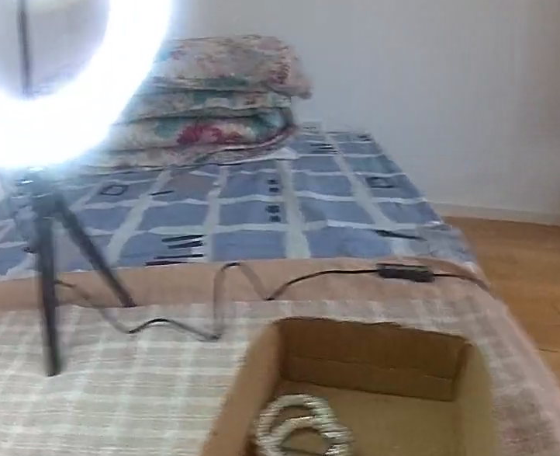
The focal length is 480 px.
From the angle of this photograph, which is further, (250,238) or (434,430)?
(250,238)

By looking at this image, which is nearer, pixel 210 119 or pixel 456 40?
pixel 210 119

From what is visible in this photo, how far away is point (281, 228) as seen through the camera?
0.776 m

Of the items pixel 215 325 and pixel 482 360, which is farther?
pixel 215 325

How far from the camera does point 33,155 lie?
1.316 feet

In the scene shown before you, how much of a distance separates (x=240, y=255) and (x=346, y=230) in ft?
0.601

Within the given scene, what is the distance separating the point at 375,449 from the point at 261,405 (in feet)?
0.305

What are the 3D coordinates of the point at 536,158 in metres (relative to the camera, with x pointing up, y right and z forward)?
(0.319, 0.973, 1.657)

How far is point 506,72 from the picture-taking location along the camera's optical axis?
154.1cm

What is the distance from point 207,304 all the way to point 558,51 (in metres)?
1.661

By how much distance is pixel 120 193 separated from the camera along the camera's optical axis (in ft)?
3.303

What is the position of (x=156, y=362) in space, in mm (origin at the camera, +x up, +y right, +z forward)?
(-123, -118, 428)

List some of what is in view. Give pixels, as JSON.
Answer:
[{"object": "white bead necklace", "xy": [302, 442]}]

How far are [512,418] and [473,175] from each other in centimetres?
150.6

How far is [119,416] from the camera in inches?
14.14

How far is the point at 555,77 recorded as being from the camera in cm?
152.7

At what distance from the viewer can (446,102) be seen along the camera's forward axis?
5.249 feet

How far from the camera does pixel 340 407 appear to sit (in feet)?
1.175
